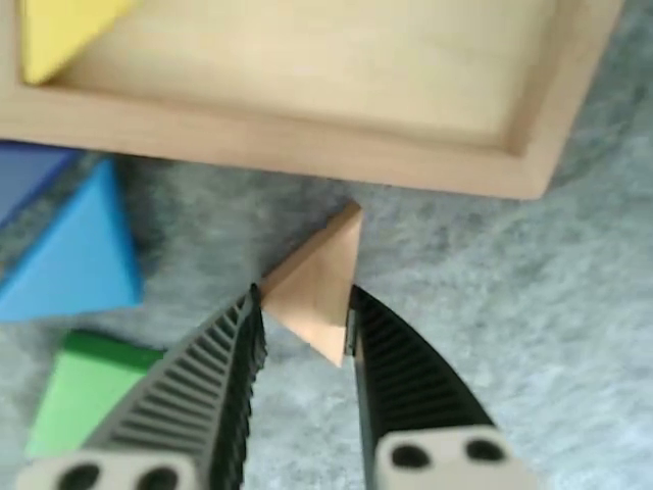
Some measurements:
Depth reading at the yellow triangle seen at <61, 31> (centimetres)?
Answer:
roughly 7.4 cm
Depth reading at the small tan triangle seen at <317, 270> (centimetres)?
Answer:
roughly 10.9 cm
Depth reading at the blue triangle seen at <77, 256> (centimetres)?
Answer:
roughly 9.1 cm
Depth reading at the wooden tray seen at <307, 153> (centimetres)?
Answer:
roughly 9.3 cm
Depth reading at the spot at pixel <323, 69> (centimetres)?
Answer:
roughly 9.1 cm
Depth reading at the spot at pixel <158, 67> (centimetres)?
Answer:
roughly 8.4 cm
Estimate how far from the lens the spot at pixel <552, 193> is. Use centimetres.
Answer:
roughly 12.3 cm
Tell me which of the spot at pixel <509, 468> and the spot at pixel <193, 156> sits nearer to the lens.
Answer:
the spot at pixel <509, 468>
